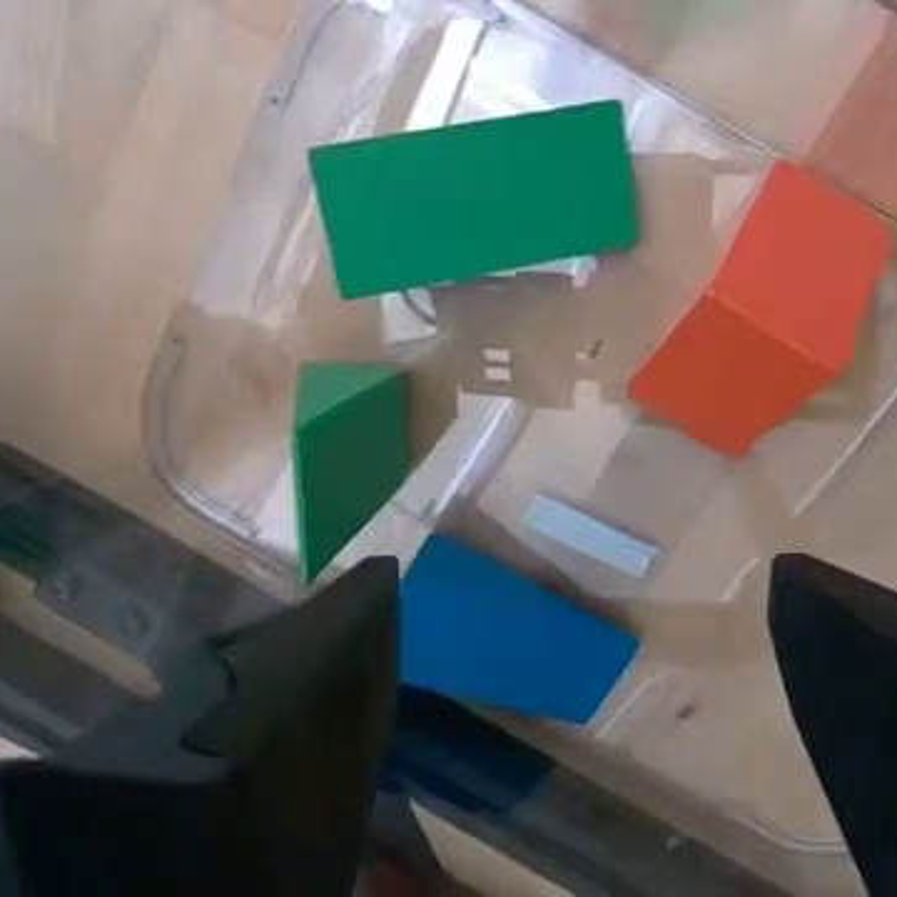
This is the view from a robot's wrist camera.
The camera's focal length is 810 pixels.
Query: In image coordinates where y increases downward, which object has the smaller y value: the long green block at 472,200 or the blue block at 509,649?
Result: the long green block
Query: If a reach ended at the blue block at 509,649 instead of the orange-red block at 758,347, which way must the arm go to fix it, right or left?
Result: right
Query: In a pixel editor, which arrow, left or right, would you hold to drag a marker placed on the long green block at 472,200 over to the orange-red block at 758,347?
Result: right
